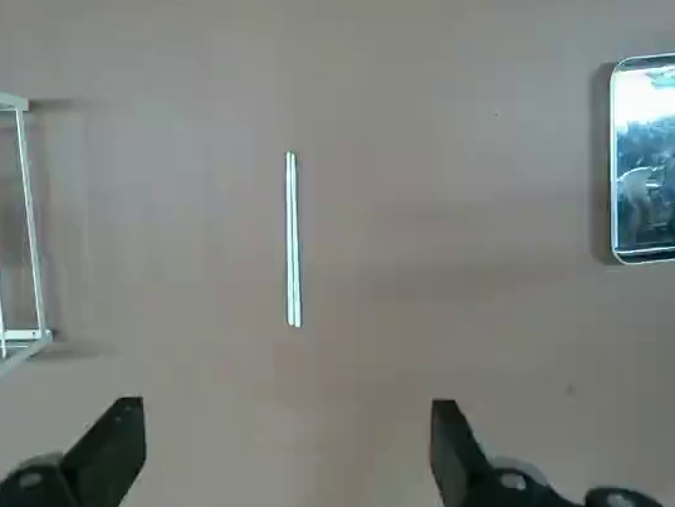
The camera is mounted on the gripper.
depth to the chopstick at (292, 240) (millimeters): 640
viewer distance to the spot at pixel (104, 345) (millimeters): 645
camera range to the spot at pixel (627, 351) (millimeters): 694
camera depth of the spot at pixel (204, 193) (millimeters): 623
